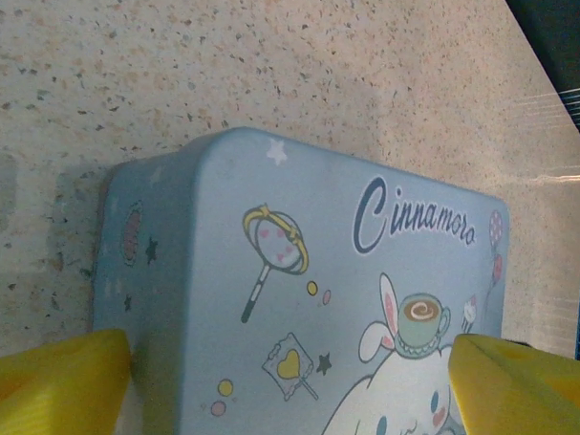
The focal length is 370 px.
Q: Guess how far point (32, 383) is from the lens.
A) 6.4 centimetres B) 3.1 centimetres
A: A
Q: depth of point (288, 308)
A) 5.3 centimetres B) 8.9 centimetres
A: B
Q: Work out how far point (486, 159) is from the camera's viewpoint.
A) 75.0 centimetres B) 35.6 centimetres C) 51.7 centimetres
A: B
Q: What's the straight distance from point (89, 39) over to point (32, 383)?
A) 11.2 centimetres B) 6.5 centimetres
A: A
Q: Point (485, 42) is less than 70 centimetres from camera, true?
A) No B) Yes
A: B
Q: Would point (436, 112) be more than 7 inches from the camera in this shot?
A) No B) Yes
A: B
